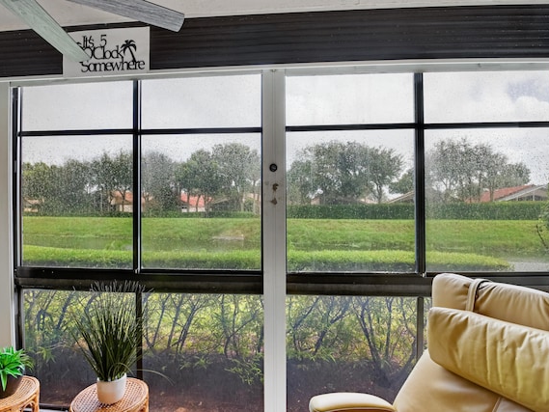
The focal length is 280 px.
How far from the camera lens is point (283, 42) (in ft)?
5.41

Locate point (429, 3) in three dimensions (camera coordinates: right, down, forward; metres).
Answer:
(0.90, -1.17, 1.59)

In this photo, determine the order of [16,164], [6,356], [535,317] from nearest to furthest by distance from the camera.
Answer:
1. [535,317]
2. [6,356]
3. [16,164]

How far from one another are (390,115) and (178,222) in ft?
4.96

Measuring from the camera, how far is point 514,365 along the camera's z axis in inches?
40.6

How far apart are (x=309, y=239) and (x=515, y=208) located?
1.27 meters

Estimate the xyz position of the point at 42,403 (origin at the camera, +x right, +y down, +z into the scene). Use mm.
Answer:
(-1559, 1331, 1870)

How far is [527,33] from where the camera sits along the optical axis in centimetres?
156

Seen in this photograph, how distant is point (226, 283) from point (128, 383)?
77 centimetres

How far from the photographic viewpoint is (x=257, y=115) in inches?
70.2

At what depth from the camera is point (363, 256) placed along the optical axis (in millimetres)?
1736

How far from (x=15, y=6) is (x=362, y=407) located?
6.85 feet

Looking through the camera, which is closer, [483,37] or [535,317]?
[535,317]

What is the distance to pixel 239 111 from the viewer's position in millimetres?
1792

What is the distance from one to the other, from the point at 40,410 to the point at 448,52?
3434mm

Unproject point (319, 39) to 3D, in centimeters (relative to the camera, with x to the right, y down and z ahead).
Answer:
(27, -99, 163)

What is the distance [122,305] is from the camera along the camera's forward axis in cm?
175

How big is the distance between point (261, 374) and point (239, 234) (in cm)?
90

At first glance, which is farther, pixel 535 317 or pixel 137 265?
pixel 137 265

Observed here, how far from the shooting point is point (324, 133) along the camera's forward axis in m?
1.75

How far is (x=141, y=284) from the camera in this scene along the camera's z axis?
1.80 meters

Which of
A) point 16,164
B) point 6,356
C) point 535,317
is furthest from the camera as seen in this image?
point 16,164
